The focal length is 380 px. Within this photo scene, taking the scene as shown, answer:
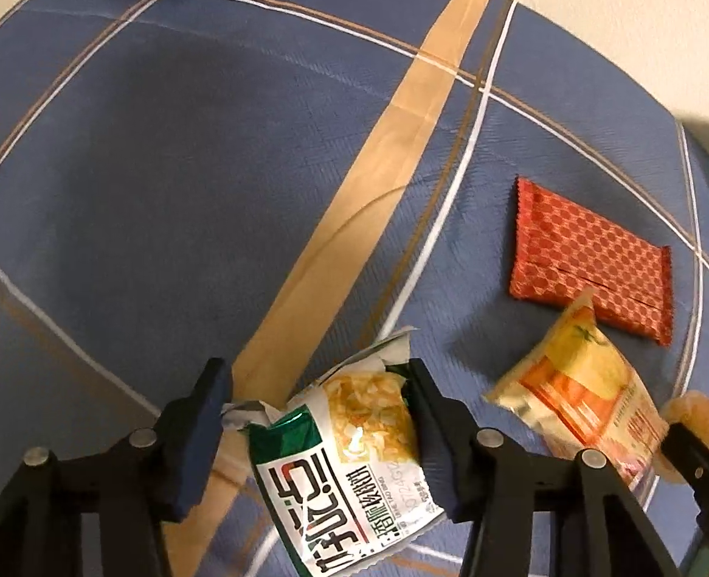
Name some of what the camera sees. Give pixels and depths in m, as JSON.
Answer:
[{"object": "green-and-white snack packet", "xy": [349, 467], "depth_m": 0.092}]

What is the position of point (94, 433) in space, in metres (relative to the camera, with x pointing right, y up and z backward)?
(-0.103, -0.061, -0.116)

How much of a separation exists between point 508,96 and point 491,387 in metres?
0.163

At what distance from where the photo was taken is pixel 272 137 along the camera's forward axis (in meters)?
0.159

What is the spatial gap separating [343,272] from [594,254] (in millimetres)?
127

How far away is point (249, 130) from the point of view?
15.9cm

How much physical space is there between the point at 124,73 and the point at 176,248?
0.406 feet

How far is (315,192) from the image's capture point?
0.155m

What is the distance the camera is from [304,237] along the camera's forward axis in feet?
0.491

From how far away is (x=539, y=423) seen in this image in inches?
4.75

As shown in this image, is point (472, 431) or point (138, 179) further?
point (138, 179)

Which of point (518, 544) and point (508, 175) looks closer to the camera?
point (518, 544)

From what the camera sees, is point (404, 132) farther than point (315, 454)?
Yes

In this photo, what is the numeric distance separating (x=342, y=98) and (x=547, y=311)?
14.2cm

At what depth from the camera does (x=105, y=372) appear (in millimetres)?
124

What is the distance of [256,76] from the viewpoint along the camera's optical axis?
168 mm

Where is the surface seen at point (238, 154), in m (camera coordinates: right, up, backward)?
(-0.052, 0.060, -0.155)

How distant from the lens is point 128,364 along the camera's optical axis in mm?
126
